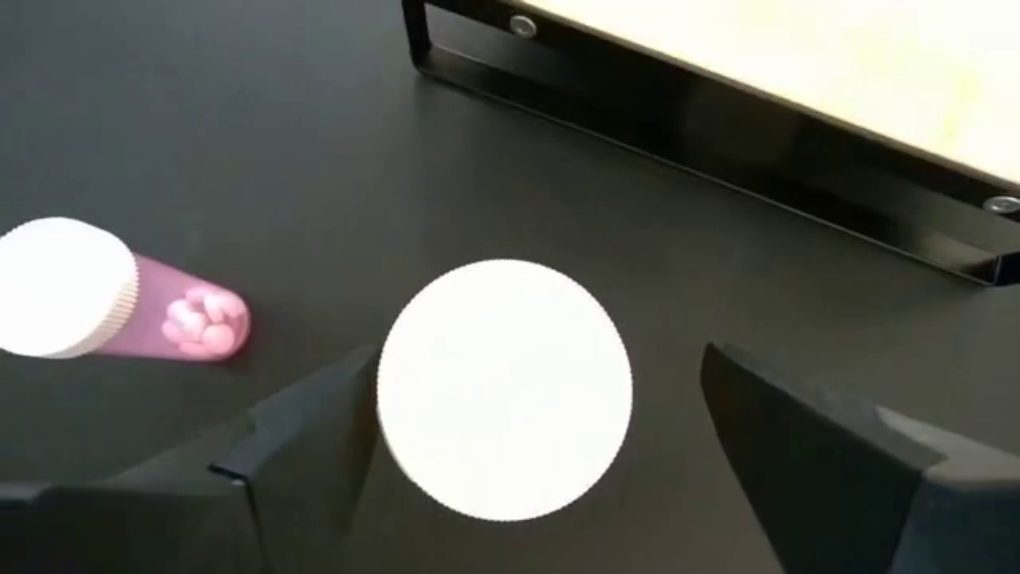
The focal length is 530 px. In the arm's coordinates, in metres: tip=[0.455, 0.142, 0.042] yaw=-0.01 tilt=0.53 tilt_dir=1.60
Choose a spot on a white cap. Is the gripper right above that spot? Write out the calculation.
White cap: at (502, 388)
Where the gripper would land: (557, 376)
Gap right in the image ≈ -0.011 m
Gap up in the image ≈ -0.002 m
Image right, in the arm's axes = (cos(yaw), sin(yaw)) = (cos(-0.01), sin(-0.01)) = (1.000, -0.010)
Image up, in the arm's axes = (-sin(yaw), cos(yaw)) = (0.010, 1.000)
Move = gap right · image right + gap up · image up = -0.011 · (1.000, -0.010) + (-0.002) · (0.010, 1.000) = (-0.011, -0.002) m
New position = tip + move = (0.455, 0.142) + (-0.011, -0.002) = (0.444, 0.140) m
Length of the move = √((-0.011)² + (-0.002)²) = 0.011 m
Lined up (within 0.02 m)? 0.011 < 0.02, so yes
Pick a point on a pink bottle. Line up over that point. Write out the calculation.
Pink bottle: at (96, 295)
Where the gripper would land: (557, 376)
Gap right in the image ≈ -0.086 m
Gap up in the image ≈ 0.014 m
Image right, in the arm's axes = (cos(yaw), sin(yaw)) = (cos(-0.01), sin(-0.01)) = (1.000, -0.010)
Image up, in the arm's axes = (-sin(yaw), cos(yaw)) = (0.010, 1.000)
Move = gap right · image right + gap up · image up = -0.086 · (1.000, -0.010) + 0.014 · (0.010, 1.000) = (-0.086, 0.015) m
New position = tip + move = (0.455, 0.142) + (-0.086, 0.015) = (0.369, 0.157) m
Length of the move = √((-0.086)² + 0.015²) = 0.087 m
Lined up before the move (within 0.02 m)? 0.087 ≥ 0.02, so no
